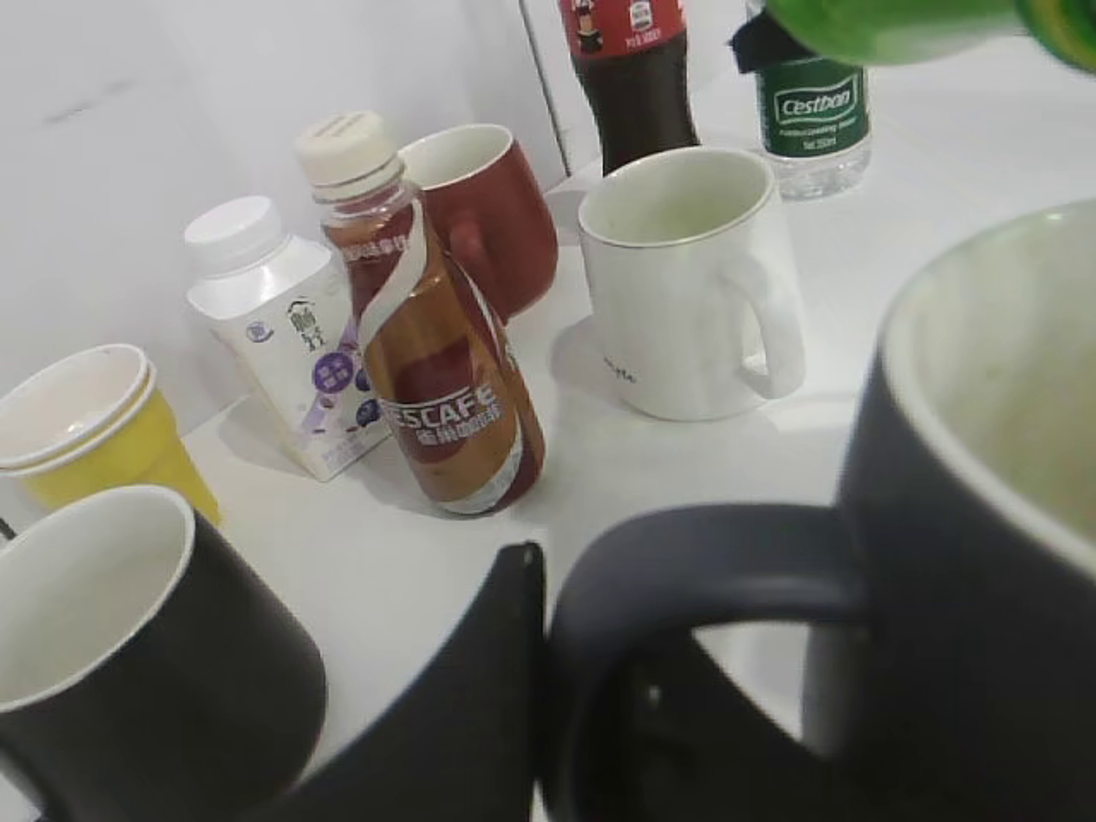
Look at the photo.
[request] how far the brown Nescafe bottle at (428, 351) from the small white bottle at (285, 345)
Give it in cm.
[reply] roughly 9.0 centimetres
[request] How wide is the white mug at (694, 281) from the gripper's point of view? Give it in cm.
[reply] roughly 8.5 centimetres
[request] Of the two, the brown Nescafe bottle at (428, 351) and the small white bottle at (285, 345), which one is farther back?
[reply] the small white bottle
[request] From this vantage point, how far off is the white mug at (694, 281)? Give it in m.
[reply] roughly 0.321 metres
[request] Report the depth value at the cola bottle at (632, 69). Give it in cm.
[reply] roughly 42.9 centimetres
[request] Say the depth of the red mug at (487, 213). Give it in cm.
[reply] roughly 43.9 centimetres
